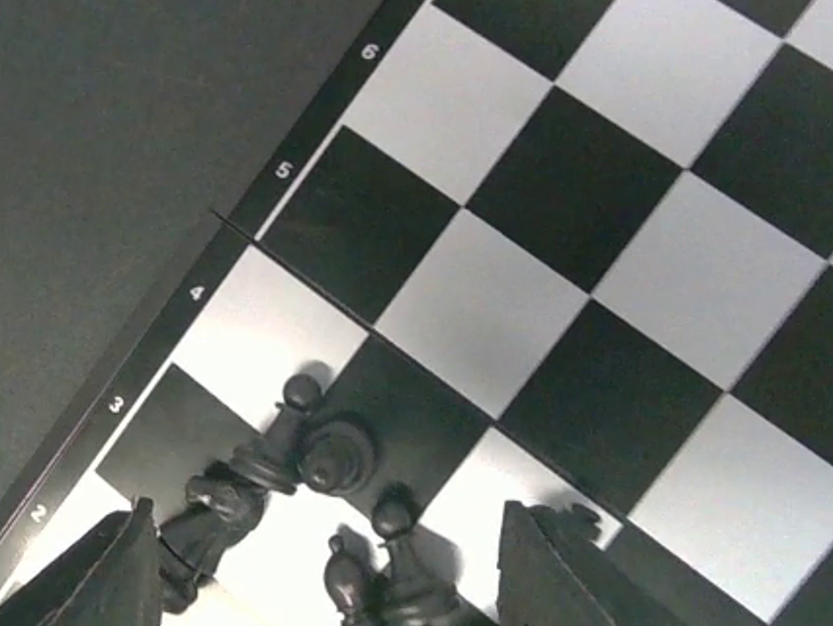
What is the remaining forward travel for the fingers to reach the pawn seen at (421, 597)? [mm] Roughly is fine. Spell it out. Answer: Thirty-three millimetres
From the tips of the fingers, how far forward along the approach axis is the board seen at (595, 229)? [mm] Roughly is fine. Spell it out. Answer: Seventy-four millimetres
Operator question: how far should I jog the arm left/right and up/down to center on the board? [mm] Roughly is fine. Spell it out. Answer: Right by fifty-four millimetres and up by thirteen millimetres
